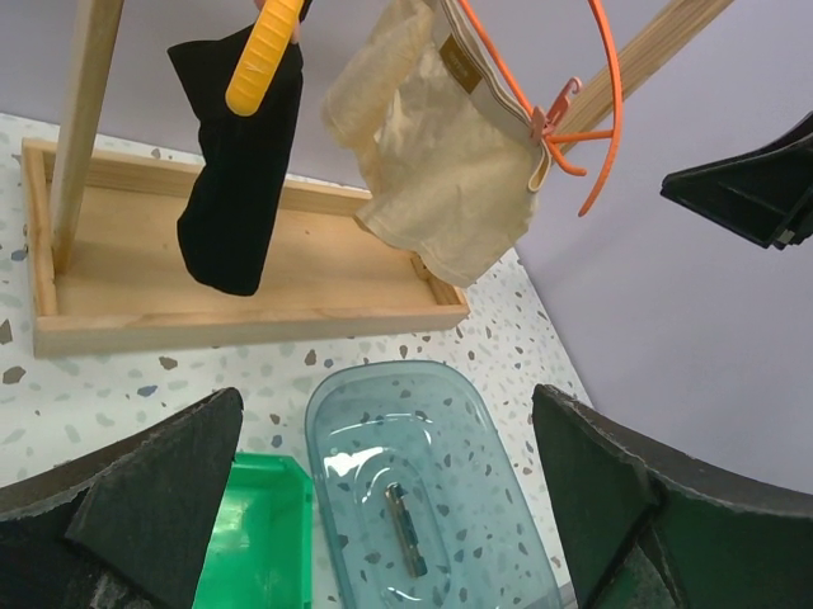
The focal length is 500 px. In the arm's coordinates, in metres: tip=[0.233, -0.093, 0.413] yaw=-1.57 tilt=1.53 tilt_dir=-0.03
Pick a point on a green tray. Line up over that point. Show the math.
Green tray: at (258, 555)
Going straight down, the gripper lands at: (135, 591)
Offset right in the picture ≈ 0.098 m
Offset up in the picture ≈ 0.039 m
Picture right, in the arm's axes = (cos(yaw), sin(yaw)) = (cos(-1.57), sin(-1.57)) = (0.001, -1.000)
Picture up, in the arm's axes = (-sin(yaw), cos(yaw)) = (1.000, 0.001)
Move = offset right × picture right + offset up × picture up = 0.098 × (0.001, -1.000) + 0.039 × (1.000, 0.001) = (0.039, -0.098) m
New position = tip + move = (0.233, -0.093) + (0.039, -0.098) = (0.272, -0.191) m
Length of the move = √(0.039² + (-0.098)²) = 0.105 m
Lined up already (within 0.02 m)? 0.105 ≥ 0.02, so no
